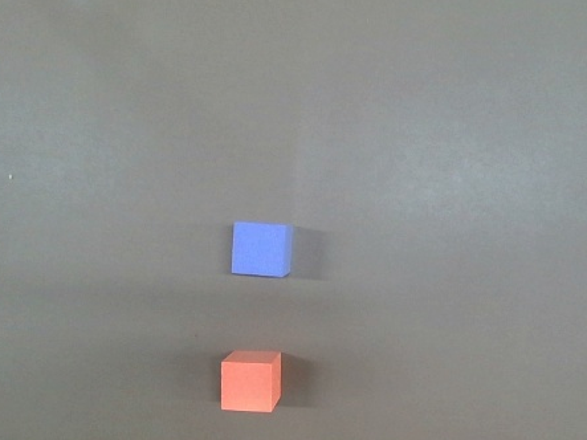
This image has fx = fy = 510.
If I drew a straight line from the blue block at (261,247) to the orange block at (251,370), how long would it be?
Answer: About 14.8 cm apart.
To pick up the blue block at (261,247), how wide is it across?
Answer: Something like 6.6 cm.
